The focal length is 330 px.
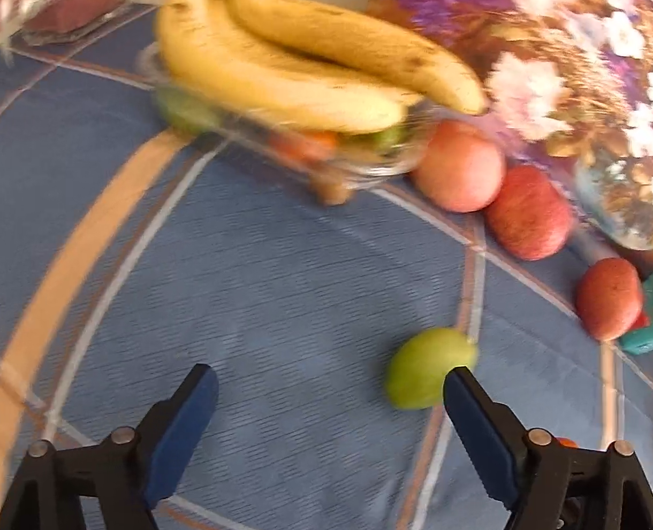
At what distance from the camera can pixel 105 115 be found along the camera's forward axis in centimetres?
18.8

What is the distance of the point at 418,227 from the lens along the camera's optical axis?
0.223 m

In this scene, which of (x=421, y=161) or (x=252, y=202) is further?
(x=421, y=161)

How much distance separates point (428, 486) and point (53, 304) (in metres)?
0.229

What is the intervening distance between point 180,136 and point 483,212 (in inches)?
9.67

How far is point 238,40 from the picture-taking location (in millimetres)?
170

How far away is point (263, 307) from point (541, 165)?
271 mm

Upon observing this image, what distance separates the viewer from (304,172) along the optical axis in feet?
0.624

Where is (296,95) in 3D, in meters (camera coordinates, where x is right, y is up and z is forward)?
(-0.016, 0.090, 0.157)

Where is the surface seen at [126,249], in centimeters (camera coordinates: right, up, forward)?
(-10.9, 0.9, 15.5)

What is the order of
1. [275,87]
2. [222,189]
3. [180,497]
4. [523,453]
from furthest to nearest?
[222,189]
[275,87]
[180,497]
[523,453]

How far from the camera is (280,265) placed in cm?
18.0

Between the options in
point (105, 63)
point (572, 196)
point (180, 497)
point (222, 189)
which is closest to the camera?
point (180, 497)

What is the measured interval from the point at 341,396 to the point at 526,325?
6.26 inches

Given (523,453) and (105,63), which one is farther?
(105,63)

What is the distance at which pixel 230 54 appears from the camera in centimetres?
15.3

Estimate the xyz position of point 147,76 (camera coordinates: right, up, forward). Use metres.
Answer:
(-0.107, 0.115, 0.153)

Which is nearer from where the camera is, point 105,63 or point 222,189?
point 222,189

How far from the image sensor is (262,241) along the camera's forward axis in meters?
0.183

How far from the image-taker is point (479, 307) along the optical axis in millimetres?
209

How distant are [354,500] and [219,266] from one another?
0.142 meters

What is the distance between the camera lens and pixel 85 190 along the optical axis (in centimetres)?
16.1

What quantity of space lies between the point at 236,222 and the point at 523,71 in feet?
0.816
